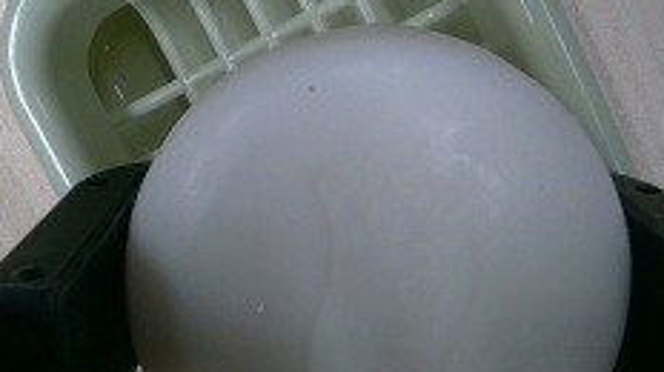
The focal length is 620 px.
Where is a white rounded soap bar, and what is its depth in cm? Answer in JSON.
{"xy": [379, 244], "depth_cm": 6.6}
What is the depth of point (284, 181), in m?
0.067
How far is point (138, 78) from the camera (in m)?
0.118
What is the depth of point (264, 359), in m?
0.069
